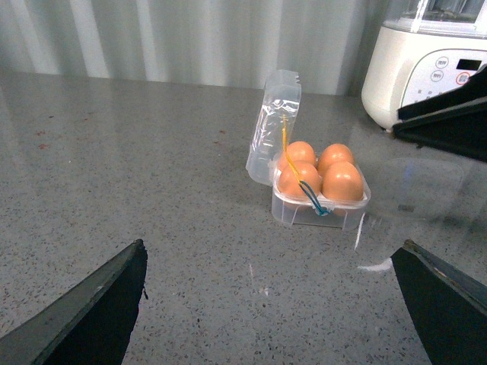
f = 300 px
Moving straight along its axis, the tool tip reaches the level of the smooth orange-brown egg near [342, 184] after 0.179 meters.
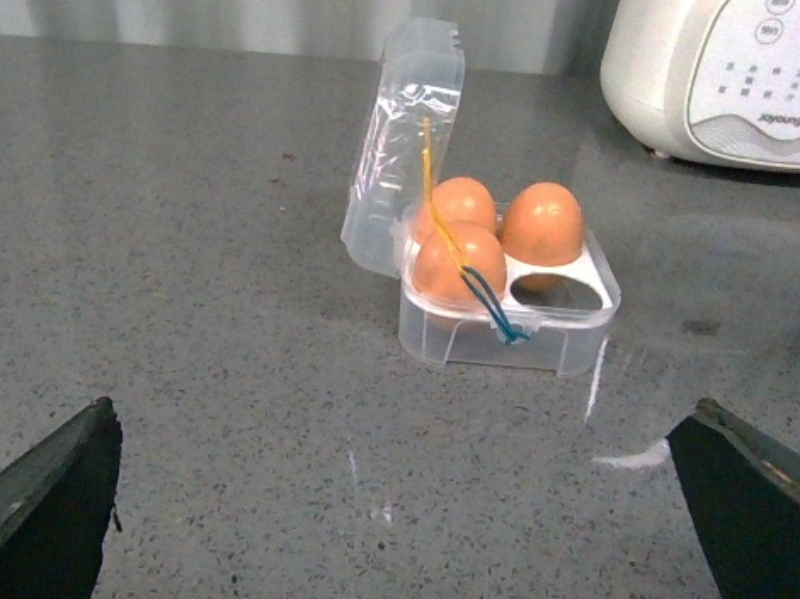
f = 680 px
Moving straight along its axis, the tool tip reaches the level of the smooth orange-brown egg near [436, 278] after 0.183 meters.
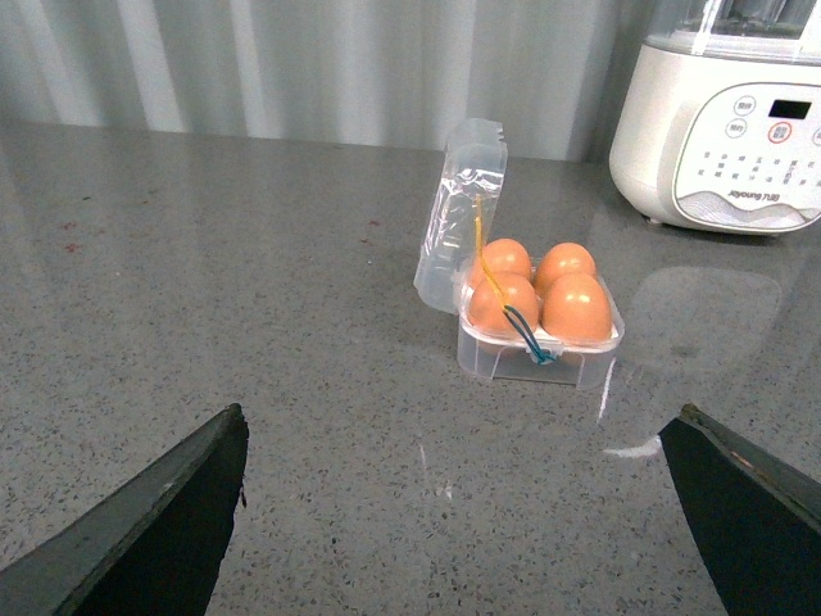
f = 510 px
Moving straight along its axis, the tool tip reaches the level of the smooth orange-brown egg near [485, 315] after 0.183 meters.
